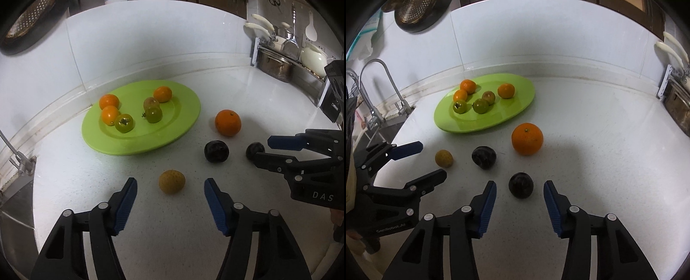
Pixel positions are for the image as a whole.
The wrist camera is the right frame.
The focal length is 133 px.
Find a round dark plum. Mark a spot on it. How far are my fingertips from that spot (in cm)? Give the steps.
Where the fingertips would meet: at (521, 184), depth ~ 12.9 cm
Round dark plum: at (520, 184), depth ~ 12.7 cm
Ahead = object depth - fingertip depth = 12.7 - 12.9 = -0.2 cm
Right of the fingertips ~ 0.0 cm
Down from the fingertips ~ 0.0 cm
Straight-line distance = sqrt(ahead**2 + right**2 + down**2) = sqrt((-0.2)**2 + 0.0**2 + 0.0**2) = 0.2 cm
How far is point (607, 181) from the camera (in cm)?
13.9
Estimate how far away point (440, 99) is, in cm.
31.5
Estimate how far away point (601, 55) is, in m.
0.252
